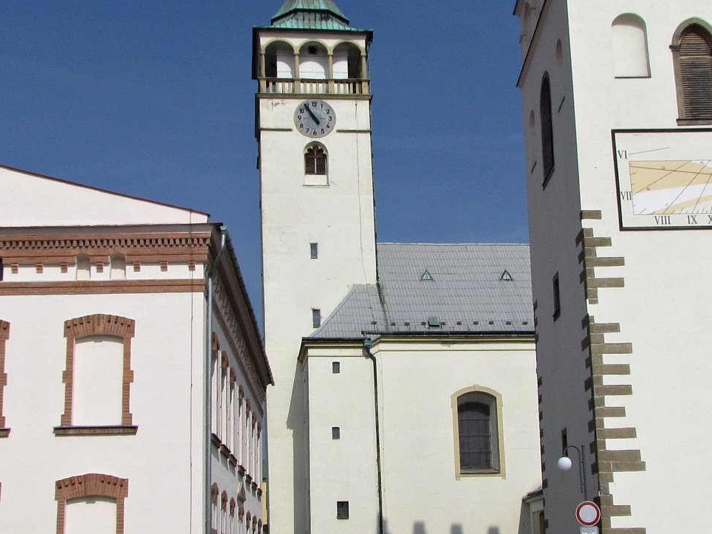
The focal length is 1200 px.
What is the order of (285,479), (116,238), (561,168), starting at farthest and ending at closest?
(285,479) → (561,168) → (116,238)

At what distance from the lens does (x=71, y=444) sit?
24.0 meters

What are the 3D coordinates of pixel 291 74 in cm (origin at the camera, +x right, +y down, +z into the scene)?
(-320, -959, 6112)

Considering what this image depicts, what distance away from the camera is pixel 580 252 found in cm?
2825

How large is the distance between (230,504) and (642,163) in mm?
13436

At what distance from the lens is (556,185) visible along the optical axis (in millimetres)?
31406

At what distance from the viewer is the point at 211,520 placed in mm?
25273

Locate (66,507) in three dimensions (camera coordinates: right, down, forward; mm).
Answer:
(-5683, 4750, 23643)

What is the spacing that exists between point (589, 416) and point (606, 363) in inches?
51.4

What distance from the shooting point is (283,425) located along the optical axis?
55082 millimetres

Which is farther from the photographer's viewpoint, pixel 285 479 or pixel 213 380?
pixel 285 479

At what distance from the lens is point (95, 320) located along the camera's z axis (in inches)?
969

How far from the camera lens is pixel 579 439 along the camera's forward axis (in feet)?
93.9

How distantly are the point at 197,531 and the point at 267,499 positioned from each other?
31722mm

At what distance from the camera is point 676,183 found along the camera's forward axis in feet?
93.1

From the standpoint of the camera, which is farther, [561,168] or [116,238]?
[561,168]

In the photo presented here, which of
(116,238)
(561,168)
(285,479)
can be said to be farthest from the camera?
(285,479)

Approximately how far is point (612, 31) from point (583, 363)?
834 cm

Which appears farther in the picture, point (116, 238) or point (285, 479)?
point (285, 479)

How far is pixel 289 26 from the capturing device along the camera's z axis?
62.2m

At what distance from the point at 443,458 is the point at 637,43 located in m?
26.6

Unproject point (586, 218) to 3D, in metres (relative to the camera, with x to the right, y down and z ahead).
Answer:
(5.43, -1.14, 28.14)

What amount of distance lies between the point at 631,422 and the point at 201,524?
974cm
